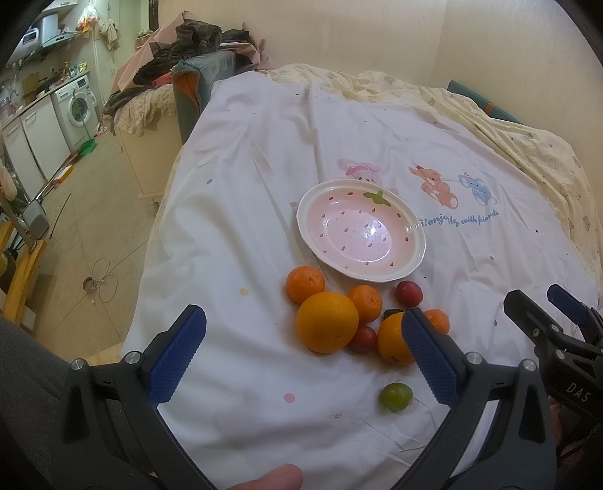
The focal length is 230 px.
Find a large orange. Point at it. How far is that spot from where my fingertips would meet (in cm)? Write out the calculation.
Where the fingertips would meet: at (302, 302), depth ~ 13.1 cm
Large orange: at (327, 317), depth ~ 20.5 cm
Ahead = object depth - fingertip depth = 20.5 - 13.1 = 7.4 cm
Right of the fingertips ~ 2.3 cm
Down from the fingertips ~ 3.4 cm
Distance = sqrt(ahead**2 + right**2 + down**2) = sqrt(7.4**2 + 2.3**2 + 3.4**2) = 8.5 cm
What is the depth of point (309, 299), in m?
0.223
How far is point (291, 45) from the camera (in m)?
1.105
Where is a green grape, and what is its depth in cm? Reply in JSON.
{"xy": [396, 395], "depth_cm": 17.6}
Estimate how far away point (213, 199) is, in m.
0.307
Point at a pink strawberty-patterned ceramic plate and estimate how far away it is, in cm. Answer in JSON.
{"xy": [354, 225], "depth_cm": 36.0}
